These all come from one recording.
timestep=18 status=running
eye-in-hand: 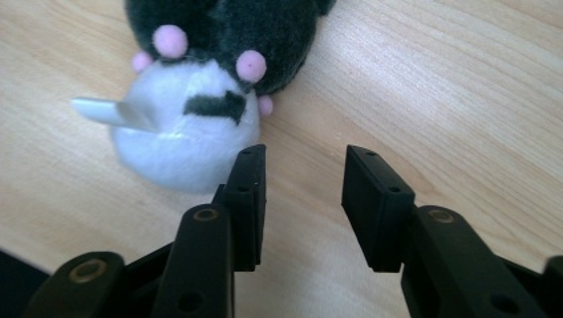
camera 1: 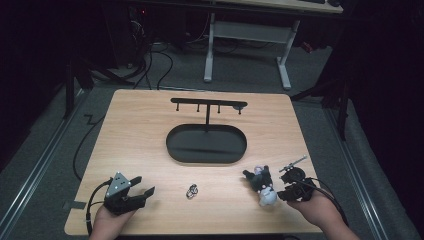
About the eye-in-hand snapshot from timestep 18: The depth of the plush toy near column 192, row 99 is 3.6 inches.
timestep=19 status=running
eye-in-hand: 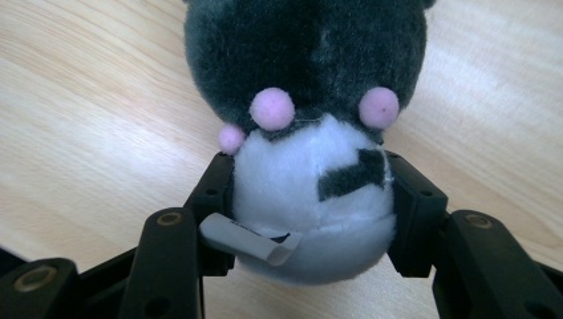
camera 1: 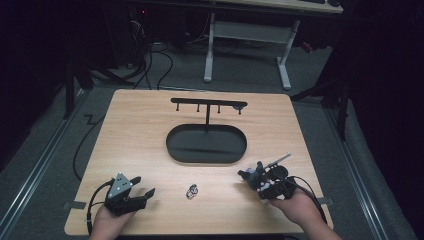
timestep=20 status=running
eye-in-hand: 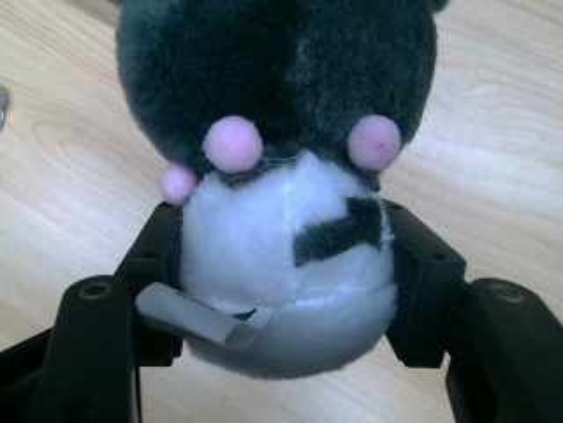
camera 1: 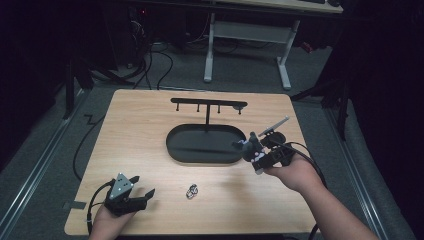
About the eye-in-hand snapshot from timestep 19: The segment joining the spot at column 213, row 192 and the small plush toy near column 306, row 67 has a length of 1.5 inches.
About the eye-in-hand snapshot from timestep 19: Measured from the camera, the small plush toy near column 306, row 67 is 2.7 inches away.
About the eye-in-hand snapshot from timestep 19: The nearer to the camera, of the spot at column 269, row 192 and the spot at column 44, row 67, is the spot at column 269, row 192.
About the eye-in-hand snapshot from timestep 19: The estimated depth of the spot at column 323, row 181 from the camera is 2.6 inches.
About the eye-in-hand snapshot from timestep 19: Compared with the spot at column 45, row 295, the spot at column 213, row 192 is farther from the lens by 1.1 inches.
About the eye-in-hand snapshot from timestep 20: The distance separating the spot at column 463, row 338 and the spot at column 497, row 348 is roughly 0.5 inches.
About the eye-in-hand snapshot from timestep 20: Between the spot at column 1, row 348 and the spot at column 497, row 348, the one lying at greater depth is the spot at column 1, row 348.
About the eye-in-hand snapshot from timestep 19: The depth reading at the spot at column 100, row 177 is 5.7 inches.
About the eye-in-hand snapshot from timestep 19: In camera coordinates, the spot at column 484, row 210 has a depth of 5.2 inches.
